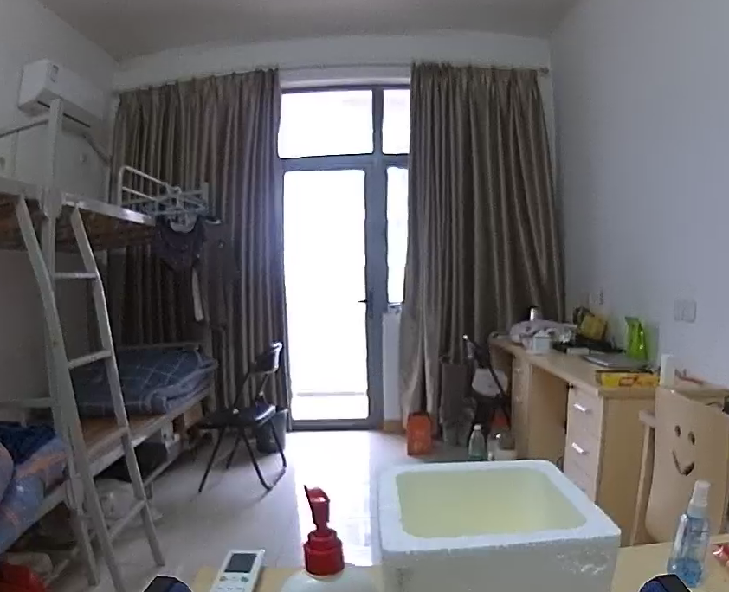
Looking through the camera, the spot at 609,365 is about 86.0 inches away.
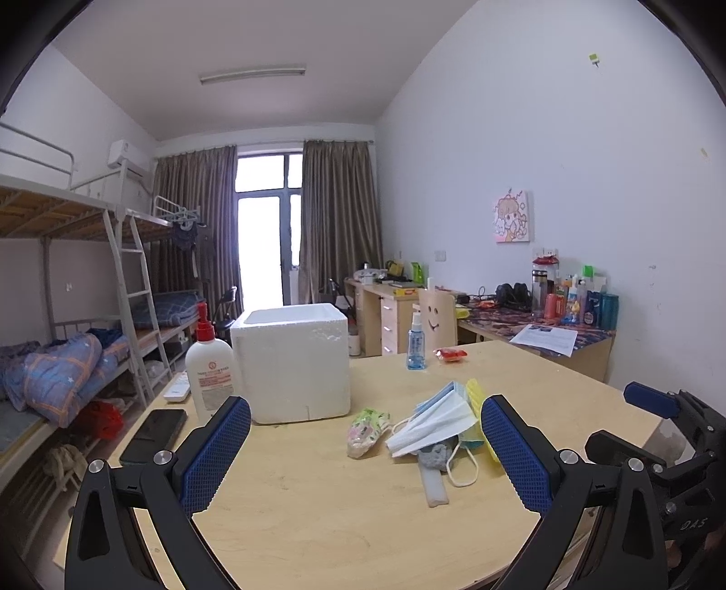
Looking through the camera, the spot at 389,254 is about 141.4 inches away.
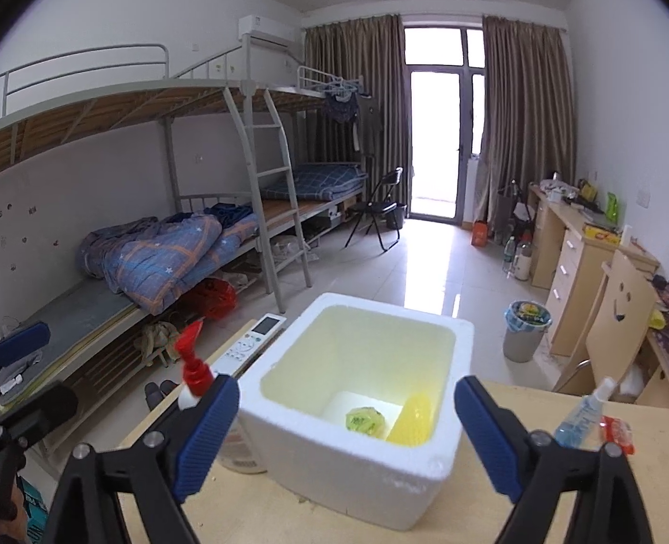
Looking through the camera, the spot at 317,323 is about 11.8 inches away.
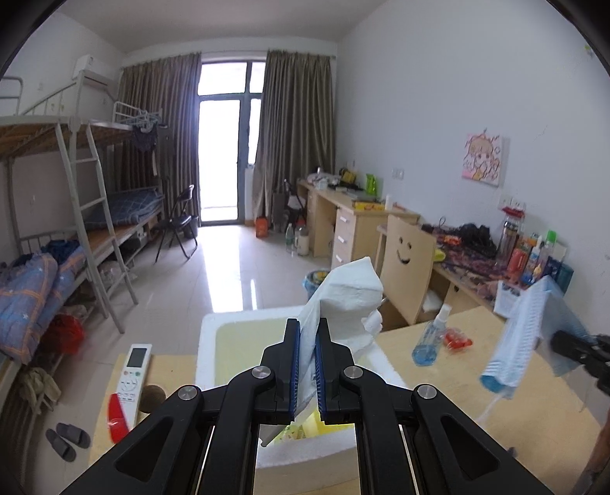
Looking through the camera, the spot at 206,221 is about 136.5 inches away.
